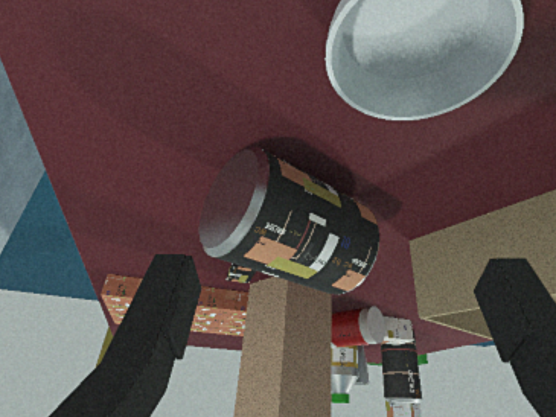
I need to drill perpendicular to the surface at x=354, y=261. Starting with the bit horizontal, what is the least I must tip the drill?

approx. 41 deg

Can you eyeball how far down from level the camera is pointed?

approx. 29 deg

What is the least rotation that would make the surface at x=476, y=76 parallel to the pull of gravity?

approx. 9 deg

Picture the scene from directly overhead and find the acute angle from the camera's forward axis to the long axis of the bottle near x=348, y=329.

approx. 43 deg

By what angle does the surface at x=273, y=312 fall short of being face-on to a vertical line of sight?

approx. 90 deg

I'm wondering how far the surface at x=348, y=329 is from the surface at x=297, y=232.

approx. 0.403 m

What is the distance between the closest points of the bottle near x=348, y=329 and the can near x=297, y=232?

approx. 0.287 m

